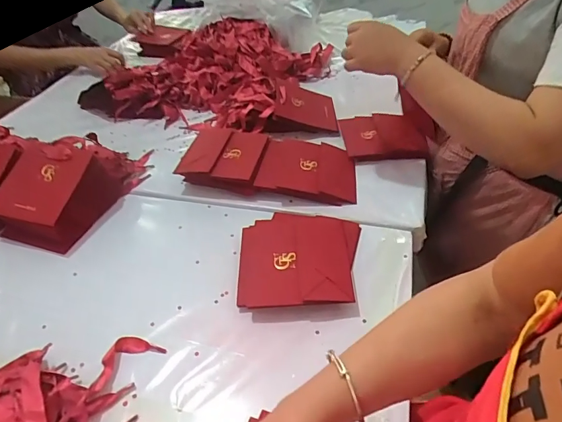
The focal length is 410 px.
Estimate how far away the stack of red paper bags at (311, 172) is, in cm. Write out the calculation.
Endpoints: (260, 162), (356, 183)
True span ≈ 17.2 cm
Apparent span = √((356 − 260)² + (183 − 162)²) = 98 px
Distance = focal length × true span / apparent span = 410 × 17.2 / 98 = 72.0 cm
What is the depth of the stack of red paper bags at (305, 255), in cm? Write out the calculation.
Endpoints: (239, 258), (354, 258)
True span ≈ 16.5 cm
Apparent span = 354 − 239 = 115 px
Distance = focal length × true span / apparent span = 410 × 16.5 / 115 = 58.8 cm
